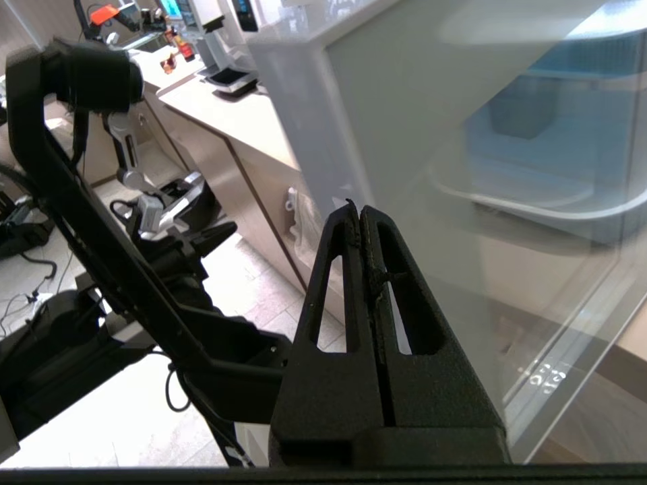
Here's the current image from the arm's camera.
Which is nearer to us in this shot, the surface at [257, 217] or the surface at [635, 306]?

surface at [635, 306]

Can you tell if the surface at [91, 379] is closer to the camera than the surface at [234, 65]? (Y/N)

Y

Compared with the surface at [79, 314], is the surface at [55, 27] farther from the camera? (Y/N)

Y

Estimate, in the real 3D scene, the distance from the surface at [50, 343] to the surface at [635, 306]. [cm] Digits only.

71.3

